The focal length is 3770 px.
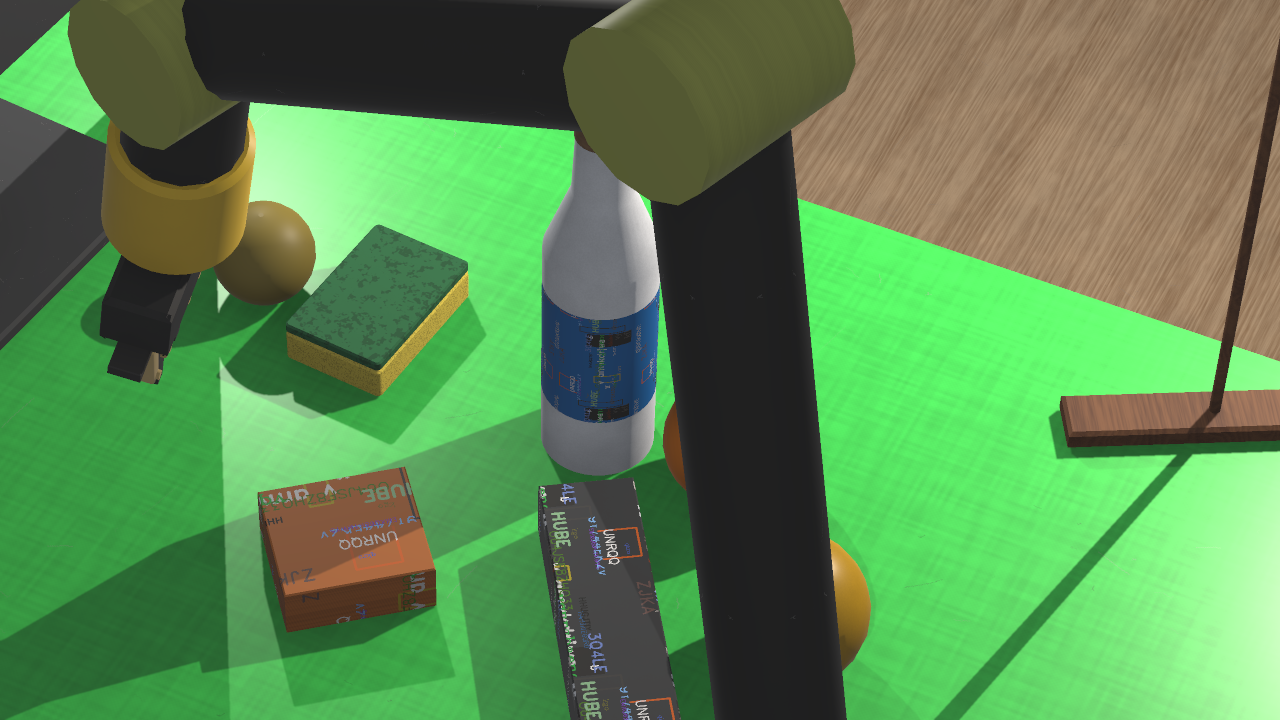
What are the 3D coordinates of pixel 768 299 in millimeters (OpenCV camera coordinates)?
(45, -21, 1322)

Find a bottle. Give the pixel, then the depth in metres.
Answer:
(599, 323), 1.894 metres

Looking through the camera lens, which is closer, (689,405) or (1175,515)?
(689,405)

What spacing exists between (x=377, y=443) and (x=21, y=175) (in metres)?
0.283

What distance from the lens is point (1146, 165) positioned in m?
3.425

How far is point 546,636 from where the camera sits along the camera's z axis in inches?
74.69

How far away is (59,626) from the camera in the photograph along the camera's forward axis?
1894 millimetres

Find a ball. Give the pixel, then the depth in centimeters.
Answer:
(269, 256), 201.7 centimeters

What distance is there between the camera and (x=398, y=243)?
2.055 m

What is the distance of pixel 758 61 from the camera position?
1.258 m

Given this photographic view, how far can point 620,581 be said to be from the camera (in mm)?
1878

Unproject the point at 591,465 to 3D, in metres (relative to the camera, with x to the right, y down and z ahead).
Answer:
(-0.025, 0.055, 1.970)

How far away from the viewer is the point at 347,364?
2.004m

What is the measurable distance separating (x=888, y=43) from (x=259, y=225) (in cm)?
159.2

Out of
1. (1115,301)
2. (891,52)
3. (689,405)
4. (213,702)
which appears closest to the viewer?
(689,405)

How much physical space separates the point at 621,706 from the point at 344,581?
161 millimetres

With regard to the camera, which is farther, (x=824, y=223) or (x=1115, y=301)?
(x=1115, y=301)

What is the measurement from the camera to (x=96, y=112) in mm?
2163

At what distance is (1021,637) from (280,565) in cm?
37.5
